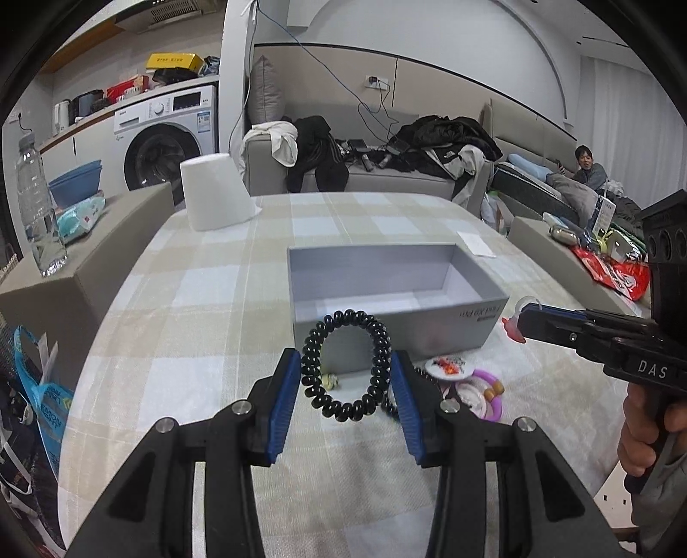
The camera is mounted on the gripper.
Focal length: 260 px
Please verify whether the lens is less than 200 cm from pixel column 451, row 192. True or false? true
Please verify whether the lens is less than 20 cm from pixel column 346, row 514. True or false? true
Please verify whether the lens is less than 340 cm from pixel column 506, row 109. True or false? true
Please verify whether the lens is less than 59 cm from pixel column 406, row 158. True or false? false
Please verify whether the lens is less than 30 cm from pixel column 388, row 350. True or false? true
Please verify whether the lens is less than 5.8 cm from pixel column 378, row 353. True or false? false
